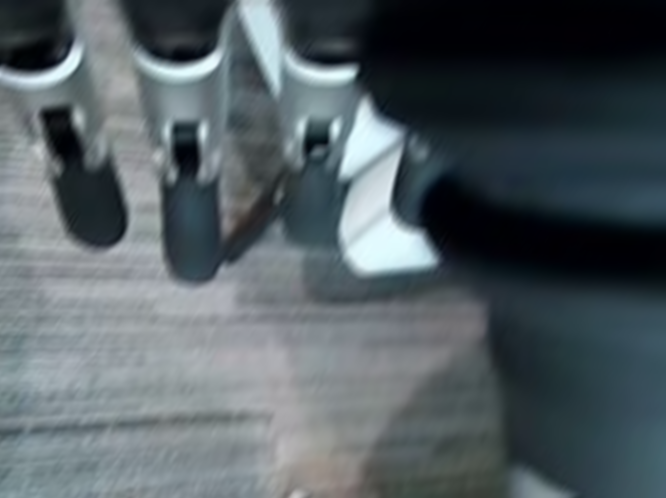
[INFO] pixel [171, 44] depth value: 0.113 m
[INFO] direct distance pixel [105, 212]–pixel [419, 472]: 0.599 m
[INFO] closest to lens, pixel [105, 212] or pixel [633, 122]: pixel [633, 122]
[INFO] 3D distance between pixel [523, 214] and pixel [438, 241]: 0.011 m
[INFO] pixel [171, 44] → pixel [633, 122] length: 0.075 m
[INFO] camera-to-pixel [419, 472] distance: 0.704 m
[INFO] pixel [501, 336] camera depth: 0.076 m
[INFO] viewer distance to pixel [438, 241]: 0.074 m
